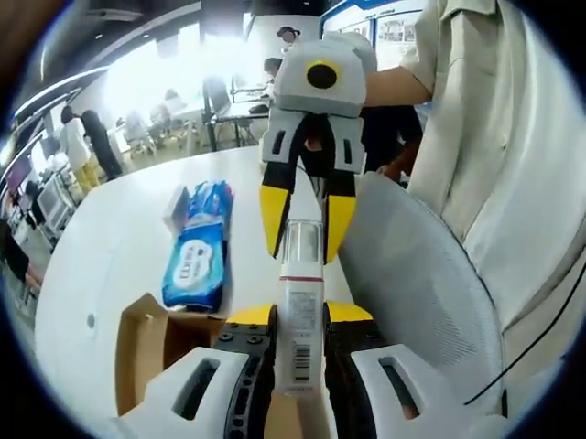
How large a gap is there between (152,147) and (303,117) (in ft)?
13.216

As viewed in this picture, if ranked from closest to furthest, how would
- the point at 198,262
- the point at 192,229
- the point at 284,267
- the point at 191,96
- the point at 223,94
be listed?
the point at 284,267 → the point at 198,262 → the point at 192,229 → the point at 223,94 → the point at 191,96

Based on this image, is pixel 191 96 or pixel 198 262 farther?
pixel 191 96

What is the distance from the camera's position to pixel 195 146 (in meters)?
2.287

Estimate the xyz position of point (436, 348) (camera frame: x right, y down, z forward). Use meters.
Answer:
(0.178, 0.172, 0.160)

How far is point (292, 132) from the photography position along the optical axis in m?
0.147

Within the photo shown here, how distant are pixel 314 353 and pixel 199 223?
1.193ft

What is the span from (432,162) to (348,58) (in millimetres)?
213

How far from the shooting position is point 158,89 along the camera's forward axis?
109.95 inches

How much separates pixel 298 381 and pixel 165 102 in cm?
371.5

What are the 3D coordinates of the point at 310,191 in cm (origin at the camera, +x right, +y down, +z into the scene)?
(2.9, -6.9, 50.9)

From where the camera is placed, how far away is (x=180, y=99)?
8.064 ft

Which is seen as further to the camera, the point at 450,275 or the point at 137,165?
the point at 137,165

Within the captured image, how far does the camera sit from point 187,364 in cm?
4.4

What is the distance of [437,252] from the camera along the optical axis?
215mm

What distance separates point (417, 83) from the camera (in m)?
0.226

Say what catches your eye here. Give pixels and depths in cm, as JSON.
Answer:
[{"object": "chair", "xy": [421, 293], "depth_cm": 22.6}, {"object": "white pump bottle", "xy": [299, 315], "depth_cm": 10.1}]

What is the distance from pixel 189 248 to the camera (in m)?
0.329
